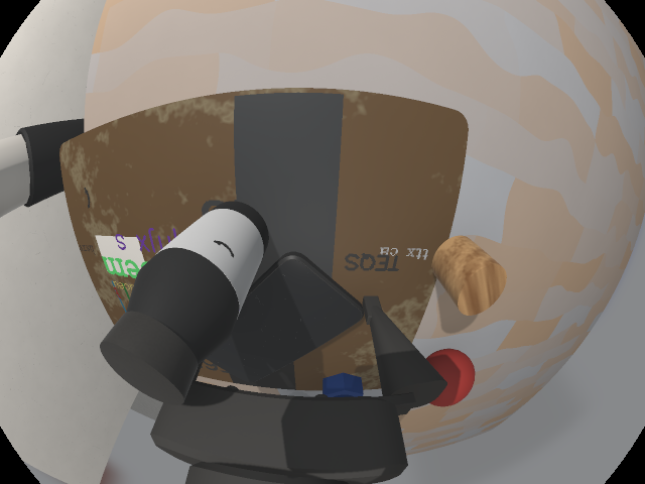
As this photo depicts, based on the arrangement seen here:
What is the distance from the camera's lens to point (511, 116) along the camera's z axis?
10.0 centimetres

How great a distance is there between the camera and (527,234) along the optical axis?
13.7 centimetres

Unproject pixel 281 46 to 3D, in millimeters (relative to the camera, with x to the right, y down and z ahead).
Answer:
(-21, -102, 90)

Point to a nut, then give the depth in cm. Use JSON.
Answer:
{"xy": [343, 385], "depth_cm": 18.4}

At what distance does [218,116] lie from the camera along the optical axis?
0.105m

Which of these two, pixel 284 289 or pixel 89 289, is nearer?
pixel 284 289

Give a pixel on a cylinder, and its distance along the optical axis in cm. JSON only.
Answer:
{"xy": [469, 274], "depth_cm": 10.6}

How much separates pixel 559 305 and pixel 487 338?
0.452ft

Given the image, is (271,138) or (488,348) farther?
(488,348)

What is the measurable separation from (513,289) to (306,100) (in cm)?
22.8

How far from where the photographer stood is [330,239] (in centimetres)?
13.7

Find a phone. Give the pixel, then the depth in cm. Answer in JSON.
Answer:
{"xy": [285, 319], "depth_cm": 15.4}

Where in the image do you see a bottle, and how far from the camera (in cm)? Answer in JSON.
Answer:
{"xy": [186, 301], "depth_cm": 5.9}

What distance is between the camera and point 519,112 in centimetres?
9.8

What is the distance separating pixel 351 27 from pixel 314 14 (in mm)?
21

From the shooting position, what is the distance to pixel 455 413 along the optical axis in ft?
0.943

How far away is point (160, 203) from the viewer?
0.125 metres

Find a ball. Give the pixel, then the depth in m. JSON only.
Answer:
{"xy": [454, 374], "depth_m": 0.146}

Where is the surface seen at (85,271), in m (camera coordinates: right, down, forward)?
(-0.567, 0.071, 0.339)

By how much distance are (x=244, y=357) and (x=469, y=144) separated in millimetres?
232

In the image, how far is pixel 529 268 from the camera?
0.151 m

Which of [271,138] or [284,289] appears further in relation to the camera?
[284,289]
